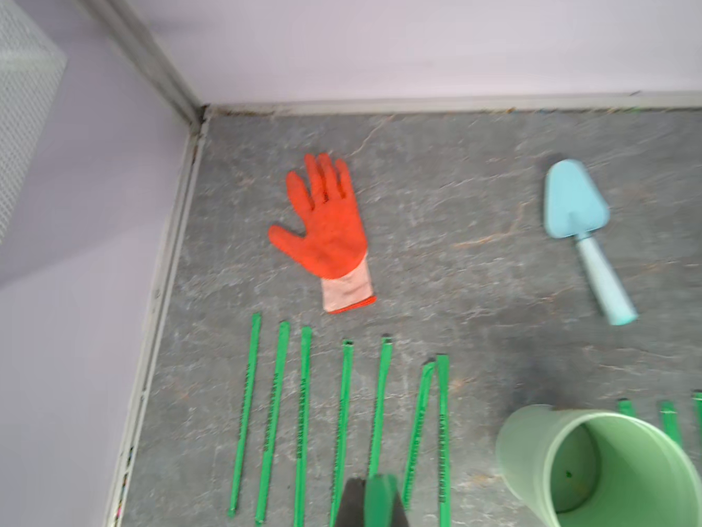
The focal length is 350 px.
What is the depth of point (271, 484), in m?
0.437
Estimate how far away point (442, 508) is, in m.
0.399
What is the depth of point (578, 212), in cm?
44.7
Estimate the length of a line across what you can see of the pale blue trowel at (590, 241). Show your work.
Real size ≈ 19.4 cm
Edge pixels: (548, 171), (636, 317)
Size in the image = √((636 - 548)² + (317 - 171)²) = 170 px
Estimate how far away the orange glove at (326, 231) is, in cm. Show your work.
Real size ≈ 12.5 cm
Edge pixels: (275, 245), (361, 223)
Size in the image = √((361 - 275)² + (245 - 223)²) = 89 px
Depth = focal length · real size / size in the image = 350 · 12.5 / 89 = 49.2 cm
